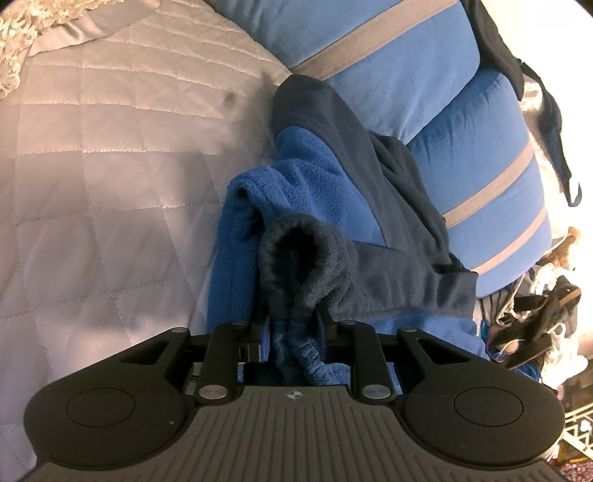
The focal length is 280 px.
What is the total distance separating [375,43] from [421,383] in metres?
0.380

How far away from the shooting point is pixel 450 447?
0.037 m

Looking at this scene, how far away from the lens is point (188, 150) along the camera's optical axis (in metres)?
0.170

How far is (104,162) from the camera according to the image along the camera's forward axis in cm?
12.2

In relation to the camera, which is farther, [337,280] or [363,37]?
[363,37]

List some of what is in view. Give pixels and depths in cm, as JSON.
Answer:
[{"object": "navy fleece cuff", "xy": [297, 252], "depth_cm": 13.9}, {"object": "blue fleece garment", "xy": [322, 174], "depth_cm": 19.0}, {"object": "quilted bedspread", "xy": [93, 167], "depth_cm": 11.6}]

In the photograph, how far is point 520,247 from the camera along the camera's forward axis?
0.531 m

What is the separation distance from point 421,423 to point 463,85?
1.671 feet

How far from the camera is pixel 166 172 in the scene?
0.500 ft

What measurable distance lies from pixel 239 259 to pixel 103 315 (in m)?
0.080

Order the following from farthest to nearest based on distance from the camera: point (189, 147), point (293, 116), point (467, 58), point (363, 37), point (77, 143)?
point (467, 58) → point (363, 37) → point (293, 116) → point (189, 147) → point (77, 143)

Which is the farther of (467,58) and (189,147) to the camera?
(467,58)

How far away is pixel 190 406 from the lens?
5.3cm

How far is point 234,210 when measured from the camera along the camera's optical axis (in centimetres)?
15.2

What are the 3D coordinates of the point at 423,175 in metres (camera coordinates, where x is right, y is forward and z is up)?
(0.230, 0.439, 0.128)

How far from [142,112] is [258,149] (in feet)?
0.347

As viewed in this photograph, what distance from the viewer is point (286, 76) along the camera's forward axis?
31.8cm

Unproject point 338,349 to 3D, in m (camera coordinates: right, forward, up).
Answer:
(0.016, 0.094, -0.037)
